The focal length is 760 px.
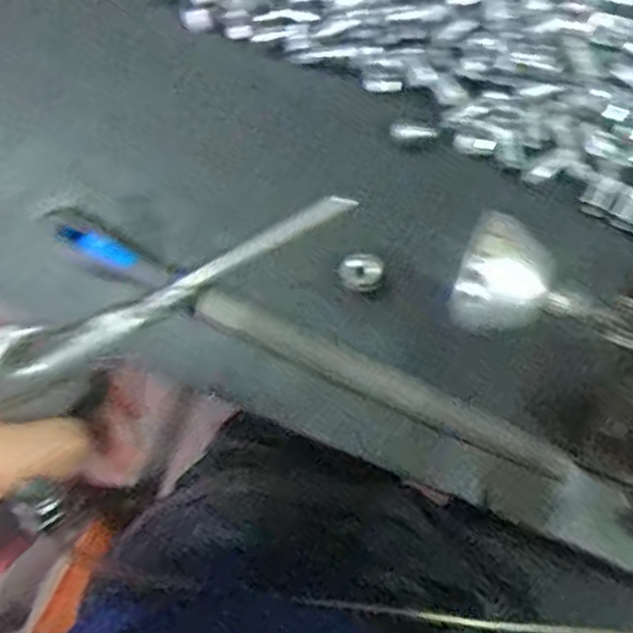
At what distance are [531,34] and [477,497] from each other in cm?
30.4

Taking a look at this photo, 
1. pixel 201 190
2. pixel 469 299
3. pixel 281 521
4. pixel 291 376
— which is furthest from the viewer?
pixel 201 190

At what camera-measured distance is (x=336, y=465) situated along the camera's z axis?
0.604m

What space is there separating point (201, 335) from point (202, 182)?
188 millimetres

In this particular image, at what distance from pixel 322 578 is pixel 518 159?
326 mm

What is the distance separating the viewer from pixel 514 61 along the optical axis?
0.487 m

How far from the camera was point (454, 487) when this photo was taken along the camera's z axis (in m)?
0.471

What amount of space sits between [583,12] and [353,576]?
16.75 inches

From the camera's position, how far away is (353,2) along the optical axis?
1.656 ft

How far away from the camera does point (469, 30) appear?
0.498 m

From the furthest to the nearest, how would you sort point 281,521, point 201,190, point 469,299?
point 201,190, point 281,521, point 469,299

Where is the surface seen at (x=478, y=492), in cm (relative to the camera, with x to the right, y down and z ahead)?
(9.9, 10.7, 46.3)

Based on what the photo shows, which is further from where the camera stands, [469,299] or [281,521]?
[281,521]

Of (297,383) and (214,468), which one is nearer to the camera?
(297,383)

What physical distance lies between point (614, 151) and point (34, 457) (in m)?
0.386

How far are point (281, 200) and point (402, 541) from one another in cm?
29.1

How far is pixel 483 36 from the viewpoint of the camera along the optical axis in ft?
1.625

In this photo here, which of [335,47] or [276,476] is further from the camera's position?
[276,476]

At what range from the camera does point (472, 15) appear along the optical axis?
494 millimetres

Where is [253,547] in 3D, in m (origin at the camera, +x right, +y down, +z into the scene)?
(-0.044, 0.165, 0.564)

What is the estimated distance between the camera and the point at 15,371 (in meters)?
0.288

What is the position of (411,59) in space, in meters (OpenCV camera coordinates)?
(0.064, -0.175, 0.507)

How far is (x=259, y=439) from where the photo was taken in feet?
1.978
